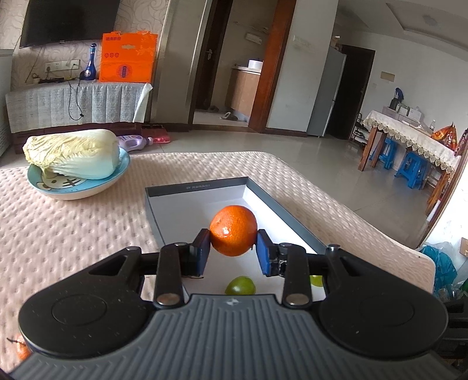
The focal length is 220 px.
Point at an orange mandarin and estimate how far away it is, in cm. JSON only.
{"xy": [233, 230], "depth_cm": 13.8}
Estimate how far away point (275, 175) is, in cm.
50.1
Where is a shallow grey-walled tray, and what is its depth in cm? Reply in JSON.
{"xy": [290, 219], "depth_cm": 29.0}
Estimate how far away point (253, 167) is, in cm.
51.5
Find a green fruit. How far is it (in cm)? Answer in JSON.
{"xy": [240, 286], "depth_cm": 19.5}
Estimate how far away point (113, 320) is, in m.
0.046
